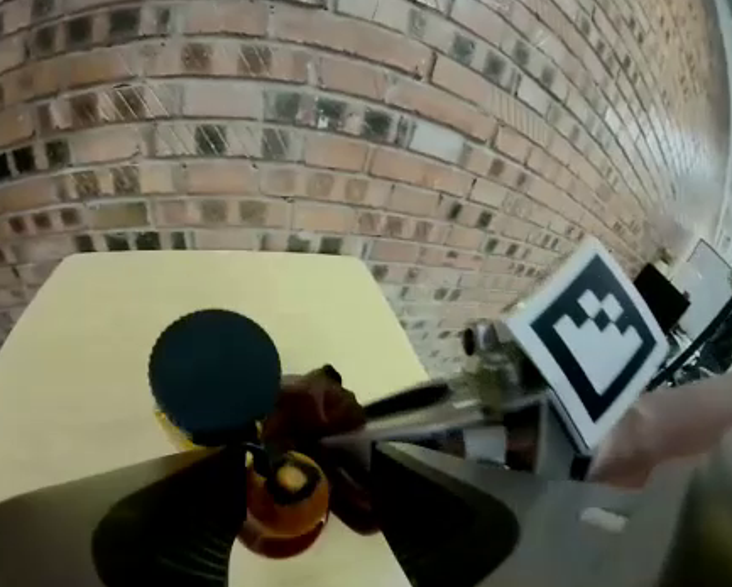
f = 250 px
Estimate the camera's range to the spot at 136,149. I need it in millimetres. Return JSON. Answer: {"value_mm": 266}
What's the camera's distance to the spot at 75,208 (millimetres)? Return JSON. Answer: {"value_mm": 255}
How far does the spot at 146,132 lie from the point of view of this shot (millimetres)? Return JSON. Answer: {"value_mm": 261}
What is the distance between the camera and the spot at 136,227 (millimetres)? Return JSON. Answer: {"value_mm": 333}
